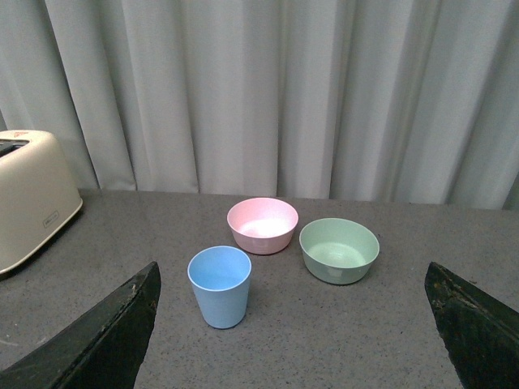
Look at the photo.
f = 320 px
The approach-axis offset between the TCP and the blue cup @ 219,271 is 256 mm.
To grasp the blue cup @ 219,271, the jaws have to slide left.
